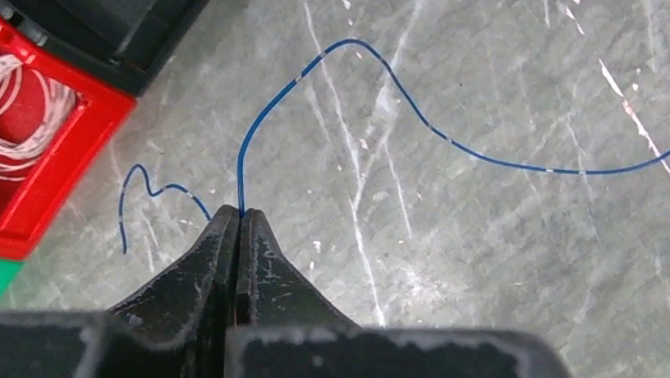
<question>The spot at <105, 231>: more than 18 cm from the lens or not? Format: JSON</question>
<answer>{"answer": true}</answer>
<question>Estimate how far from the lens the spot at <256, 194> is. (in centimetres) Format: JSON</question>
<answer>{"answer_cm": 33.6}</answer>
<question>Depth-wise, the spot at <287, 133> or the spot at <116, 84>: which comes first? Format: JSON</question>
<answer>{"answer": "spot at <116, 84>"}</answer>
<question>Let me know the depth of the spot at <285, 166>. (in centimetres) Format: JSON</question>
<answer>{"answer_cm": 33.4}</answer>
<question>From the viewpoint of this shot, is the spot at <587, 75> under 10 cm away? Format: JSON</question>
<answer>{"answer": false}</answer>
